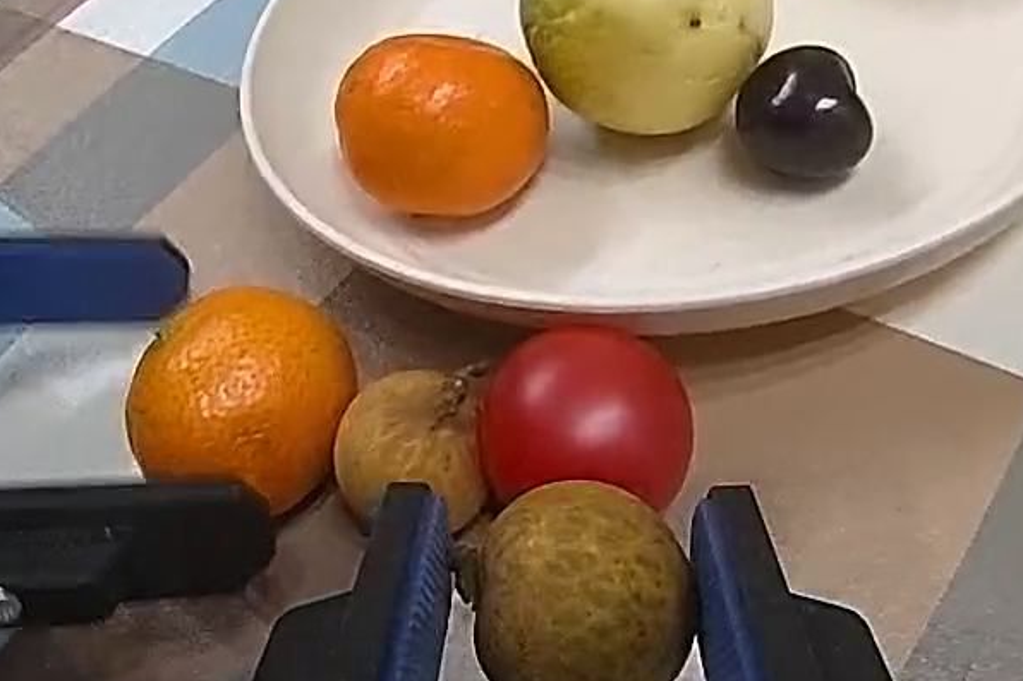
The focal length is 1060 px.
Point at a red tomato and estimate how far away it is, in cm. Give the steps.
Position in the image: (579, 398)
Endpoints: (479, 411), (692, 421)
Span in the image = √((692 − 479)² + (421 − 411)²) = 213 px
True span ≈ 3.2 cm
Depth = focal length × true span / span in the image = 1060 × 3.2 / 213 = 15.9 cm
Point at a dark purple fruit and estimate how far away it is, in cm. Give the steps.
Position in the image: (807, 127)
Endpoints: (775, 53), (827, 182)
Span in the image = √((827 − 775)² + (182 − 53)²) = 139 px
True span ≈ 2.7 cm
Depth = focal length × true span / span in the image = 1060 × 2.7 / 139 = 20.6 cm
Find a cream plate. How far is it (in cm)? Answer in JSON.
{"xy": [998, 35], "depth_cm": 22.7}
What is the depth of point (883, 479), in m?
0.164
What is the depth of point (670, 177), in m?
0.219
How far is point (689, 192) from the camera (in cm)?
21.5
